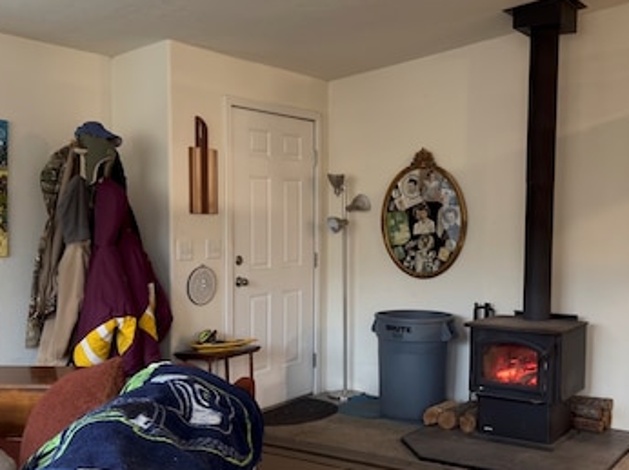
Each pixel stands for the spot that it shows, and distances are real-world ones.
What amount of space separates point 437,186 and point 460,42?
0.95 meters

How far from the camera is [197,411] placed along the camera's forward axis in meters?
1.63

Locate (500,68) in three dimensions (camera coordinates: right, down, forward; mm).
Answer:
(1209, -1084, 4454)

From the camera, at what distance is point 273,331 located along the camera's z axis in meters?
4.88

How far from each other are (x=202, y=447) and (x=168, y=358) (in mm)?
2817

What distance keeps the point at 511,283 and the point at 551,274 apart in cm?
37

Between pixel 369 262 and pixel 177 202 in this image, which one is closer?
pixel 177 202

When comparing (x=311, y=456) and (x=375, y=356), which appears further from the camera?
(x=375, y=356)

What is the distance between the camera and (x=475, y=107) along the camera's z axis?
180 inches

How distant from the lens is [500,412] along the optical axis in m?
3.88

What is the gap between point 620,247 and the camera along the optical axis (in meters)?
3.99

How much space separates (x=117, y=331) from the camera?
12.4ft

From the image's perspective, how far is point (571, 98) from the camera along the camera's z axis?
13.8 feet

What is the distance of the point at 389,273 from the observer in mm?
5034

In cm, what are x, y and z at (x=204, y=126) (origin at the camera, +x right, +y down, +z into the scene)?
(-65, -65, 438)

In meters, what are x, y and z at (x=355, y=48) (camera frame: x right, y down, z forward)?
(0.27, -1.20, 4.55)

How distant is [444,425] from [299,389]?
1.31 m

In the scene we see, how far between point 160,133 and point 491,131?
81.0 inches

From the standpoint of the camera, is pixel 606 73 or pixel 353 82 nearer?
pixel 606 73

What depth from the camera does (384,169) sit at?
16.6 feet

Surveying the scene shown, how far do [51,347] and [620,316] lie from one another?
3202 millimetres
